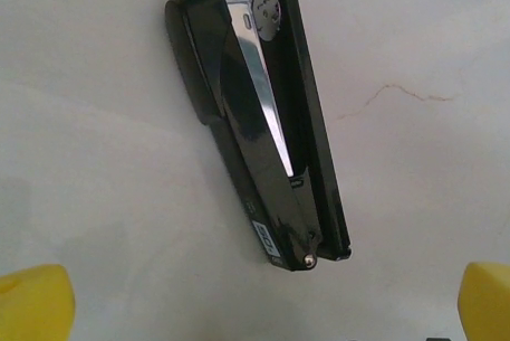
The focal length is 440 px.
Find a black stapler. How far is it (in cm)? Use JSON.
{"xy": [241, 53], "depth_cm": 21.1}
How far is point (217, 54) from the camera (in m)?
0.204
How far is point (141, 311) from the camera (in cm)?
19.4
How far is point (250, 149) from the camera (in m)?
0.206
